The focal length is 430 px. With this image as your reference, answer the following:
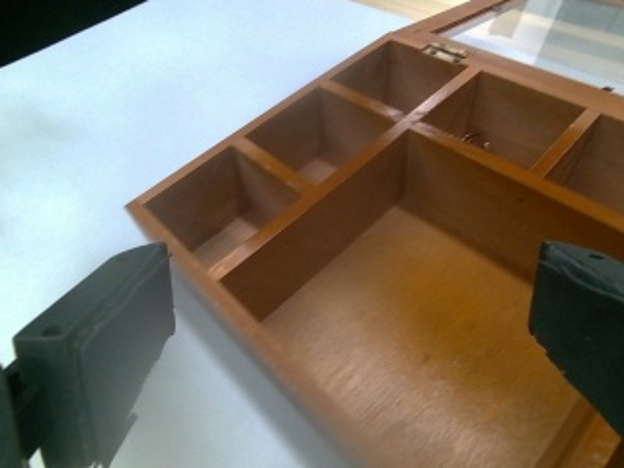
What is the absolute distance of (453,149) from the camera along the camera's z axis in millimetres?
193

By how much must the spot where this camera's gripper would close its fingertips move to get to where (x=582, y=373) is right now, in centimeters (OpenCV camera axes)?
(4.2, 2.0, -3.3)

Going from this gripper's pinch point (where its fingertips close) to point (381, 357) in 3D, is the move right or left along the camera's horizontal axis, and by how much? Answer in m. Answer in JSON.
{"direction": "right", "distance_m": 0.021}

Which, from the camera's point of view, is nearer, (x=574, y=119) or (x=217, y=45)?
(x=574, y=119)

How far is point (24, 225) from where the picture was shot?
0.273 m

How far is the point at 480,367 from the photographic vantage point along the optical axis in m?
0.179

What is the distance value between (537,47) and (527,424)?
10.91 inches

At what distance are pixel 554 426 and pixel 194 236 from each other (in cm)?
18.6

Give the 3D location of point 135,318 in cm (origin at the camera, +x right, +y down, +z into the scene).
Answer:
(-3.2, 1.5, 7.6)

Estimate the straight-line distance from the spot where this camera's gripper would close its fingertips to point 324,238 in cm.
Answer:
9.2

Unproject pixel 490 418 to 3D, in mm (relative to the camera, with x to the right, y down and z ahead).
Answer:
(71, 73, 166)

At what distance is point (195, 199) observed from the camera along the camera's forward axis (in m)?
0.218

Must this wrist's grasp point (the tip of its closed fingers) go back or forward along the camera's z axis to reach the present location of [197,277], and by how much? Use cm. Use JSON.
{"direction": "forward", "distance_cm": 5.5}

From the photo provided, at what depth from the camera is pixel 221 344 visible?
0.667 ft

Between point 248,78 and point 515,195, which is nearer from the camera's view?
point 515,195

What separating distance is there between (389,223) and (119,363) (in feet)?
0.591

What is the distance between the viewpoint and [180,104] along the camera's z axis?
33.8cm

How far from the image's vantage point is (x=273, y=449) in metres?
0.171

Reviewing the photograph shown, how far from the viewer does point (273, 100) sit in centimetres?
32.5

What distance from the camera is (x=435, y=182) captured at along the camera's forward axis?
215mm

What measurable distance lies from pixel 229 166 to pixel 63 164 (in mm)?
163

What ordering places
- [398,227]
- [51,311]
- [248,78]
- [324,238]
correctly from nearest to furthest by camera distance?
[51,311]
[324,238]
[398,227]
[248,78]

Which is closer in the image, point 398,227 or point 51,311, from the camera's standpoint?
point 51,311

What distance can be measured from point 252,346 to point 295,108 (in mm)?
140

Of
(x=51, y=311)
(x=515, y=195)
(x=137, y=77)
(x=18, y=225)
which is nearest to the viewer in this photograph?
(x=51, y=311)

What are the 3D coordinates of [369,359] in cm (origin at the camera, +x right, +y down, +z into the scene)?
(2.5, 5.6, 18.7)

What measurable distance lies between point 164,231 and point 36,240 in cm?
13.4
